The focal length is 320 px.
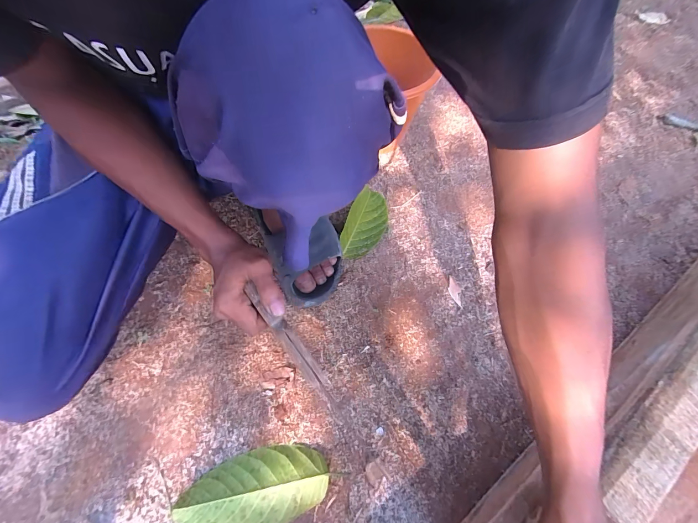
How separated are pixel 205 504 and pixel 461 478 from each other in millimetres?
308

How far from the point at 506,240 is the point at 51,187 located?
465mm

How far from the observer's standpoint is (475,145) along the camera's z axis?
0.708m

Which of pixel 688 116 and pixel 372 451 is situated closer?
pixel 372 451

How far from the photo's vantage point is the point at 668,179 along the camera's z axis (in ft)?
2.190

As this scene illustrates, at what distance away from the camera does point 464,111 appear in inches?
30.78

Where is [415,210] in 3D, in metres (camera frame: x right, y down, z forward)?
(0.129, -0.099, 0.619)

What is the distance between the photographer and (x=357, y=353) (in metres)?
0.476

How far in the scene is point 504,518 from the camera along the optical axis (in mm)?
331

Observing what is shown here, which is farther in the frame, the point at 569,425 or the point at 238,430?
the point at 238,430

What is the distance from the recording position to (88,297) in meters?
0.354

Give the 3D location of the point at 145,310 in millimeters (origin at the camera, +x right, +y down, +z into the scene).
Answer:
(-325, 79, 506)

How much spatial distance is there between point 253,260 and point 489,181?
519mm

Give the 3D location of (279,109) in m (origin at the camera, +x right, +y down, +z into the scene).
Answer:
(-0.035, -0.077, 0.160)

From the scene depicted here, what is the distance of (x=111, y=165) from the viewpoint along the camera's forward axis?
1.124 ft

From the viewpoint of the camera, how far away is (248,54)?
0.151m

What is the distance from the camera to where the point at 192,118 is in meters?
0.173

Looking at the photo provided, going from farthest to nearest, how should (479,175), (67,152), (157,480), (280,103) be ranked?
(479,175), (157,480), (67,152), (280,103)

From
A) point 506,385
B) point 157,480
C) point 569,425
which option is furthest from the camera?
point 506,385

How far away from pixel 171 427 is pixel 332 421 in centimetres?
21.5

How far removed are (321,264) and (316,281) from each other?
0.029 metres

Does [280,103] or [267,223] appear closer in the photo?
[280,103]

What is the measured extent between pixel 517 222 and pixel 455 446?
32.5 centimetres
